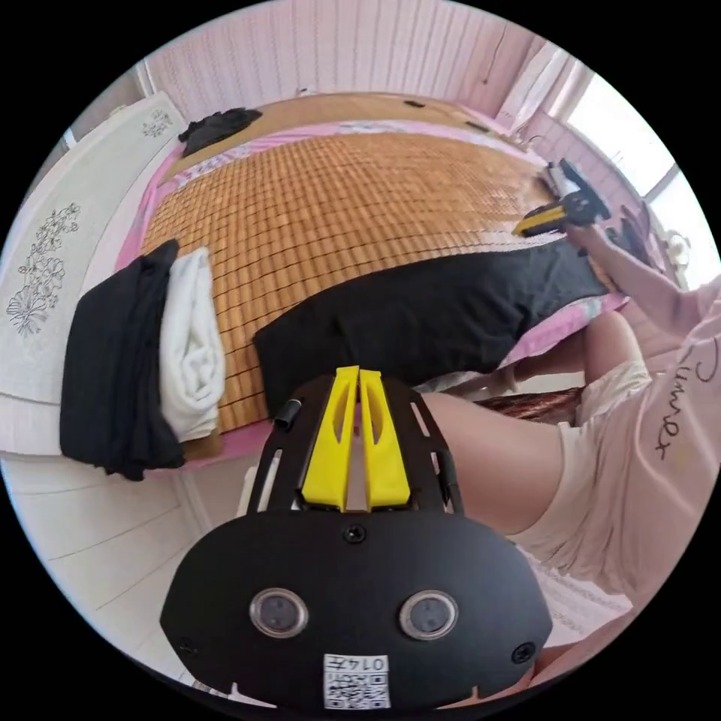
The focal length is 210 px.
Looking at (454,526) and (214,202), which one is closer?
(454,526)

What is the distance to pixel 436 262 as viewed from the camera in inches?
11.81

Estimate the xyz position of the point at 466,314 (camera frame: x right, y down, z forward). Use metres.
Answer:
(0.151, -0.078, 0.283)

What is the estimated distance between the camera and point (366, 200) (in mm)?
336

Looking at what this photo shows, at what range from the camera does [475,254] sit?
0.32 m

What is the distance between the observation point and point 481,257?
31.1 centimetres

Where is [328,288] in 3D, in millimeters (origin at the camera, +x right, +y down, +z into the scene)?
(-49, -112, 283)

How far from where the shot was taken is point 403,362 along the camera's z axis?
26.9 centimetres

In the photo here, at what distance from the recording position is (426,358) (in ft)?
0.90

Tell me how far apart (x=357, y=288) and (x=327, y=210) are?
0.20m

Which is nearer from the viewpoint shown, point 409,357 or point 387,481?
point 387,481

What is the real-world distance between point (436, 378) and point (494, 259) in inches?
9.94

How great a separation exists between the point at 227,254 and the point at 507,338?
19.61 inches

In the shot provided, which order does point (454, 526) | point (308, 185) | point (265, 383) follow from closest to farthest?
point (454, 526)
point (265, 383)
point (308, 185)

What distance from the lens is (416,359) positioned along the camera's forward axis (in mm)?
271

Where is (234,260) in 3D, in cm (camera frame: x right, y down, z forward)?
(-22.1, -18.4, 29.5)

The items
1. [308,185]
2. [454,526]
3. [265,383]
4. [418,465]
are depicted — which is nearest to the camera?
[454,526]

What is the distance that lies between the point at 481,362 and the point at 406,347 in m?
0.13

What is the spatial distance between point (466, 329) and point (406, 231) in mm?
205

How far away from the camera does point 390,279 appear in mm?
286

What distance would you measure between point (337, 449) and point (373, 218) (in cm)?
39.4

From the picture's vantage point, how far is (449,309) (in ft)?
0.92
